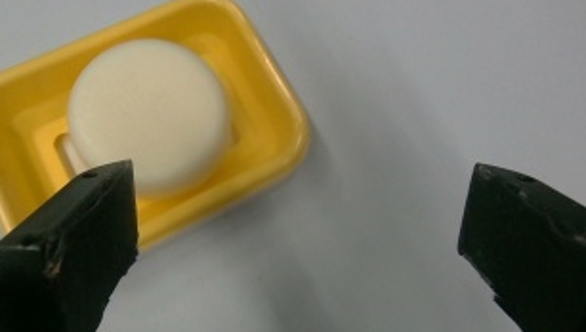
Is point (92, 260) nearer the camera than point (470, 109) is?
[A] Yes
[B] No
A
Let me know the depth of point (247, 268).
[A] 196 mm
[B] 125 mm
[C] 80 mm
A
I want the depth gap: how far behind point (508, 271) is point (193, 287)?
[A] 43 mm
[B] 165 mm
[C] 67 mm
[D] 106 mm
D
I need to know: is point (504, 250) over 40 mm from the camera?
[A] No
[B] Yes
B
